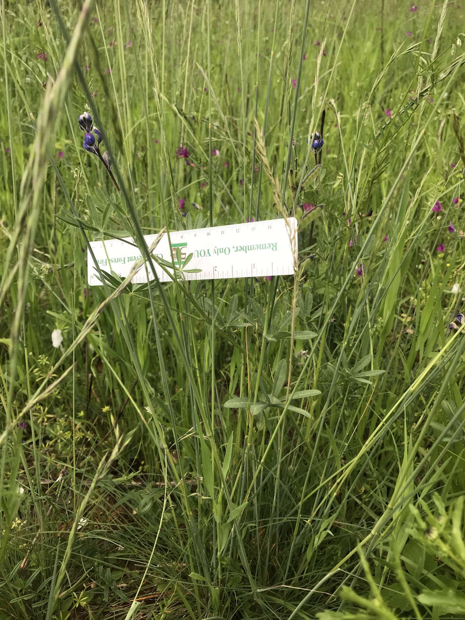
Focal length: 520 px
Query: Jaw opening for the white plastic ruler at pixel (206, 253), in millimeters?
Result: I'd put it at 33 mm.
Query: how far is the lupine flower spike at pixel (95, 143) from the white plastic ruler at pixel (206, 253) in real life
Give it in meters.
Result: approx 0.106 m
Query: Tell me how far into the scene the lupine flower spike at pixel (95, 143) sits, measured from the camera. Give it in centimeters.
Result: It's about 35.4 cm away.
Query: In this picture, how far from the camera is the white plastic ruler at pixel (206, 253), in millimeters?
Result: It's 352 mm away.
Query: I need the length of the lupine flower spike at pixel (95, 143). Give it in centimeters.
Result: 5.7 cm end to end.
